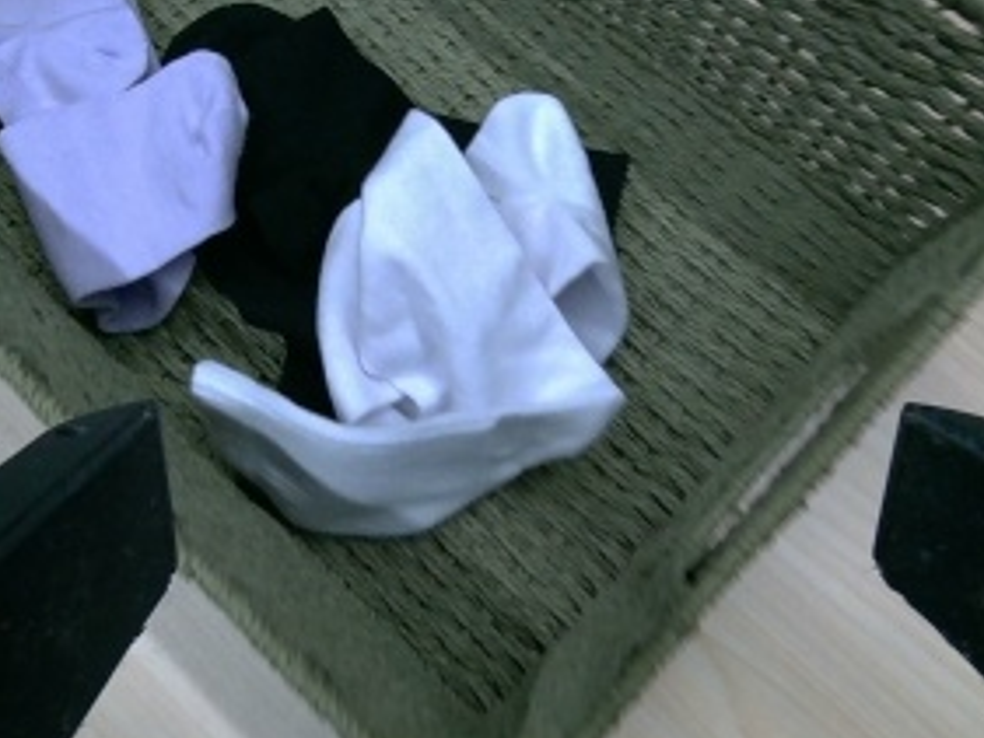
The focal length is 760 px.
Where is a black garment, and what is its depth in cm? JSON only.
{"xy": [327, 106], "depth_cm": 30.6}
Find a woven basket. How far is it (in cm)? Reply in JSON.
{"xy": [859, 124], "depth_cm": 27.4}
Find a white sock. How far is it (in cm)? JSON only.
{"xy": [120, 159], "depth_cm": 29.4}
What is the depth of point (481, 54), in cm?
33.8
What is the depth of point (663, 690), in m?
0.279
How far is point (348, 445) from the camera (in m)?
0.235
